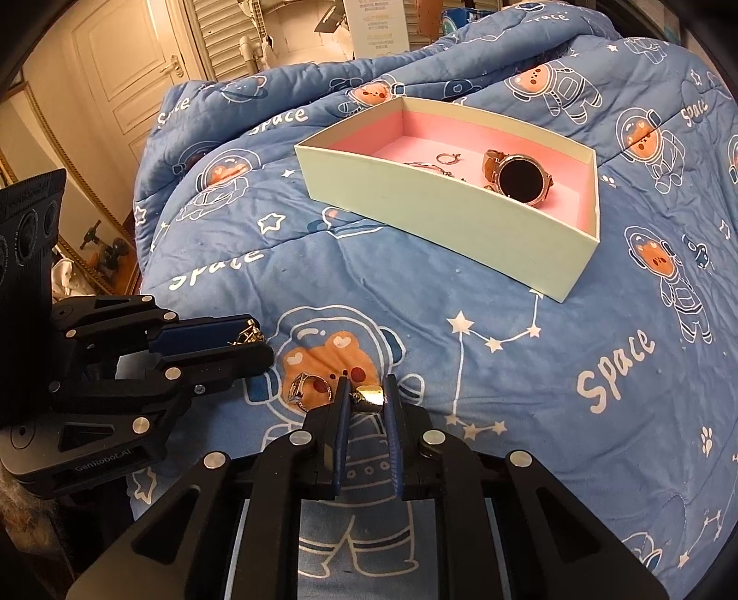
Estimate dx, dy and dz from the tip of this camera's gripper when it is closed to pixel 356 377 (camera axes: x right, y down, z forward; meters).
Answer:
(-0.006, -0.007, -0.006)

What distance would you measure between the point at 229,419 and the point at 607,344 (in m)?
0.197

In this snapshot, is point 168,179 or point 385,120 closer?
point 385,120

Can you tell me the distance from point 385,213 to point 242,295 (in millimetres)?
102

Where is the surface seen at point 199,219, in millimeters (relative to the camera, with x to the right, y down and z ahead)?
(-146, -79, 204)

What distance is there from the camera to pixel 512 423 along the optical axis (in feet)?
0.338

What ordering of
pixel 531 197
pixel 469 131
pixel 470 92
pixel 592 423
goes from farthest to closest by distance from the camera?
pixel 470 92 > pixel 469 131 > pixel 531 197 > pixel 592 423

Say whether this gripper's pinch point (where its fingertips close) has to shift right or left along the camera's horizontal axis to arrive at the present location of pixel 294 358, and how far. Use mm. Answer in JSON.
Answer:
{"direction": "left", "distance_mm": 37}

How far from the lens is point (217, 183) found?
0.773 ft

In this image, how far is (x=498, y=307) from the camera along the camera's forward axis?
0.137 m

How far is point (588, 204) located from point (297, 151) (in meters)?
0.205

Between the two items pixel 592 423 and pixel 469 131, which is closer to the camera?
pixel 592 423

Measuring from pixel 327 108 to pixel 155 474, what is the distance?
362mm

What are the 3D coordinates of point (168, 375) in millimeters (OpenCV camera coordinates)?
(-80, 25, 90)

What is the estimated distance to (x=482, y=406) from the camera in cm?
10.9

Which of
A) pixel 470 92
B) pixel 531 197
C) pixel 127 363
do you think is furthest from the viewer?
pixel 470 92

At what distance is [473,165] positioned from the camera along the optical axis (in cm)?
21.9

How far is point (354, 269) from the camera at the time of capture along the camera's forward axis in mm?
160

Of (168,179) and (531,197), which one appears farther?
(168,179)

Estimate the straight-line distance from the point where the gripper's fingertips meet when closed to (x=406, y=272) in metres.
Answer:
0.066

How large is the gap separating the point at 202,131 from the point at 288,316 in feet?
0.932

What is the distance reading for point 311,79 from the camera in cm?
25.3

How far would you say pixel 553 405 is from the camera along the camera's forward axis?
0.339 feet

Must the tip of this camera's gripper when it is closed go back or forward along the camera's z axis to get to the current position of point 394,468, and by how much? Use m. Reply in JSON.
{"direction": "back", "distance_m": 0.056}

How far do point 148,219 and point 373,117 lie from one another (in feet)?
1.017

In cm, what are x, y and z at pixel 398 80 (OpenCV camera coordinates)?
(3.5, -27.6, 25.4)

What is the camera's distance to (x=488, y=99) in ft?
0.787
